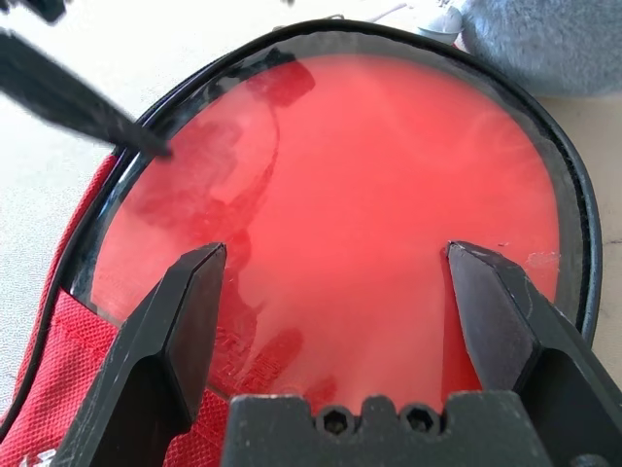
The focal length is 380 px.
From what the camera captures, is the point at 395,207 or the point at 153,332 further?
the point at 395,207

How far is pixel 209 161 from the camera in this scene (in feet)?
0.527

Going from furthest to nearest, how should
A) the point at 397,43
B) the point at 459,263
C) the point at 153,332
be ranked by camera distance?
the point at 397,43 > the point at 459,263 > the point at 153,332

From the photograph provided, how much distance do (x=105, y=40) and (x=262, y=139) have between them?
13.7cm

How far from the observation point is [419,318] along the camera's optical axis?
129mm

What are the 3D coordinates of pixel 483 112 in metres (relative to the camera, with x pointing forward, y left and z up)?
(0.158, -0.074, 0.051)

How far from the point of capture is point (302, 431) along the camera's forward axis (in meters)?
0.058

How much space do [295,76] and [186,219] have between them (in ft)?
0.267

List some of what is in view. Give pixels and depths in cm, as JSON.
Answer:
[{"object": "paddle", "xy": [361, 185], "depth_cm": 15.1}]

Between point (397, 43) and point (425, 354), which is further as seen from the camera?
point (397, 43)

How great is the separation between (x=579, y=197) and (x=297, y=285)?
0.114 meters

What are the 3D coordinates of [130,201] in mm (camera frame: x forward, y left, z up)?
(155, 71, 13)

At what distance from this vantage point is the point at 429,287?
133mm

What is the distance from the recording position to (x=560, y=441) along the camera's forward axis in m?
0.073

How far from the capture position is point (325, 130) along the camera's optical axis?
16.2 cm

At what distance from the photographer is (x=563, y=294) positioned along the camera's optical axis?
13.1 centimetres

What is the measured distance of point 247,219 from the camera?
0.149 m

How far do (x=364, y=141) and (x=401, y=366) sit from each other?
89 mm
